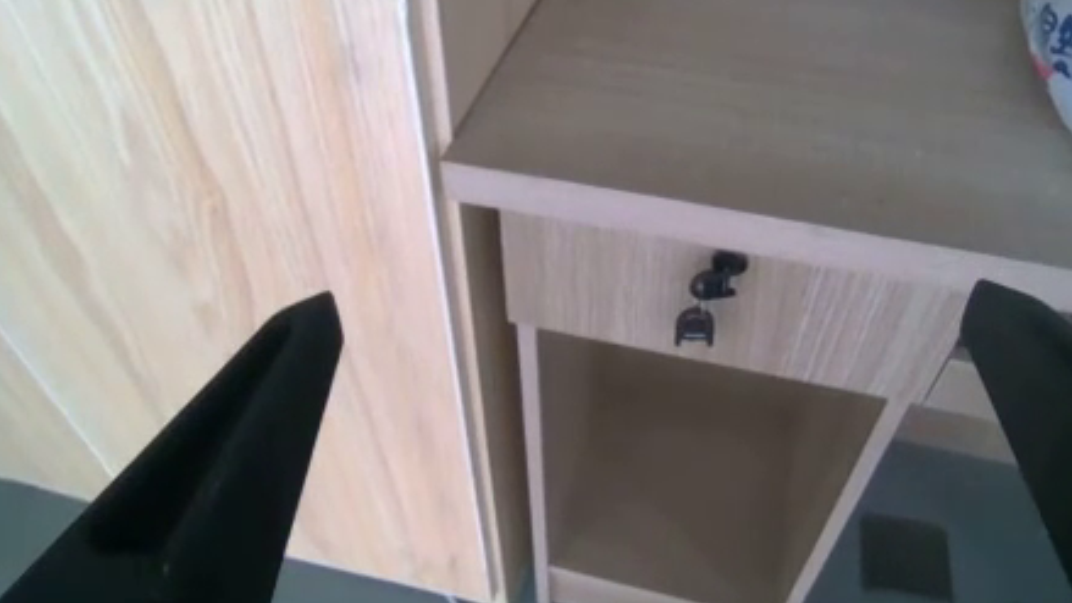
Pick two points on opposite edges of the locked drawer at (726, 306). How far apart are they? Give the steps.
True size: about 28.6 cm
Edge pixels: (504, 263), (948, 349)
Apparent size = sqrt((948 - 504)^2 + (349 - 263)^2) = 452 px
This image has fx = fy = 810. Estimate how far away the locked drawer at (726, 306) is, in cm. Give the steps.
Depth = focal length * true size / apparent size = 810 * 28.6 / 452 = 51.3 cm
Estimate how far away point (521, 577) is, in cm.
97.9
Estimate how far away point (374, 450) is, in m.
0.737
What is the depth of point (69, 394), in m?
0.790
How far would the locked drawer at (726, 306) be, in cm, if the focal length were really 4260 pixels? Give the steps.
Depth = focal length * true size / apparent size = 4260 * 28.6 / 452 = 269.5 cm
